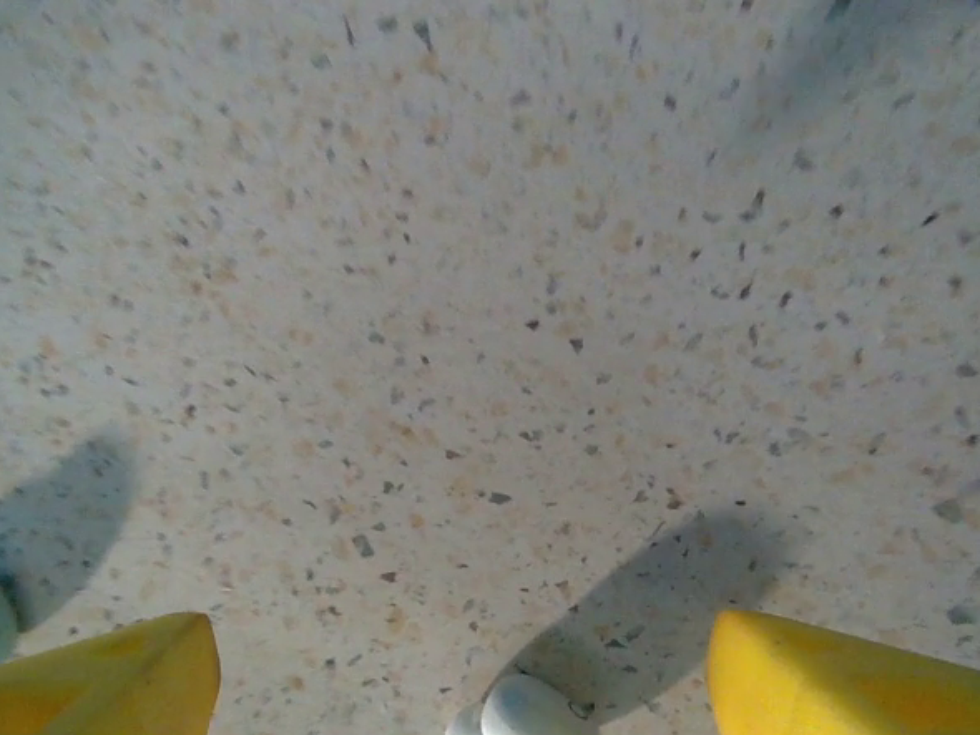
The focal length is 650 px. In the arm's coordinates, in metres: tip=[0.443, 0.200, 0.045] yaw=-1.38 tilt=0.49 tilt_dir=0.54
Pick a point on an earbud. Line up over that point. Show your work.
Earbud: at (527, 730)
Where the gripper would land: (488, 590)
Offset right in the picture: about 0.008 m
Offset up in the picture: about -0.020 m
Picture right, in the arm's axes = (cos(yaw), sin(yaw)) = (cos(-1.38), sin(-1.38)) = (0.190, -0.982)
Picture up, in the arm's axes = (-sin(yaw), cos(yaw)) = (0.982, 0.190)
Move = offset right * picture right + offset up * picture up = 0.008 * (0.190, -0.982) + (-0.020) * (0.982, 0.190) = (-0.018, -0.012) m
New position = tip + move = (0.443, 0.200) + (-0.018, -0.012) = (0.425, 0.188) m
Length of the move = sqrt((-0.018)^2 + (-0.012)^2) = 0.022 m
Lined up already (within 0.02 m)? 0.022 >= 0.02, so no
